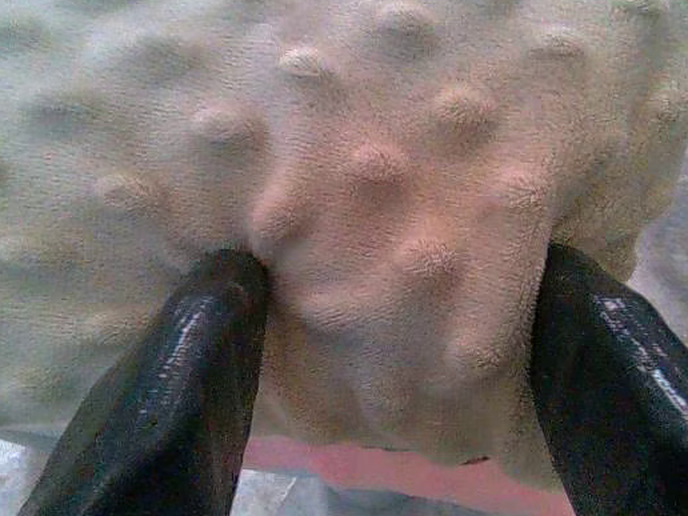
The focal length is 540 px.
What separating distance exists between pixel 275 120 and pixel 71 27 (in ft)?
0.15

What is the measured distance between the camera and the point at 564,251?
0.09 metres

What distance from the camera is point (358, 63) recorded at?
94mm

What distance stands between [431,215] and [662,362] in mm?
39

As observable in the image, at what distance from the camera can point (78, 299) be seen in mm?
99

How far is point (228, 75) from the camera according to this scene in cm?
9.7

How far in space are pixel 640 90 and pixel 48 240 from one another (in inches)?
4.29

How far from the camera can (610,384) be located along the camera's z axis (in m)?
0.07

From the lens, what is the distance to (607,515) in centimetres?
7.0

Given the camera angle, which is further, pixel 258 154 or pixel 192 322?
pixel 258 154

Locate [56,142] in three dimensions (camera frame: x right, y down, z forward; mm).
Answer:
(-51, -21, 97)

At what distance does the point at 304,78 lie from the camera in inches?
3.70

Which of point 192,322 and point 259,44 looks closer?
point 192,322

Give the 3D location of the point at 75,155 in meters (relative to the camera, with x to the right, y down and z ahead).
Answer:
(-0.047, -0.018, 0.096)

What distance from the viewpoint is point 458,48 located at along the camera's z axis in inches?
3.70

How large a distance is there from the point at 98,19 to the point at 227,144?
4.0 centimetres

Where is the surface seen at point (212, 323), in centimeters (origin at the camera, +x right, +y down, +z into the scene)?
(-1.7, 0.8, 7.3)

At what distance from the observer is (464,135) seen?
0.09 meters

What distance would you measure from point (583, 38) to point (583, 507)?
2.94 inches

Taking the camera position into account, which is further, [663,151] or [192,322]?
[663,151]

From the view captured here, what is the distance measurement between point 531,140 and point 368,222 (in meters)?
0.03
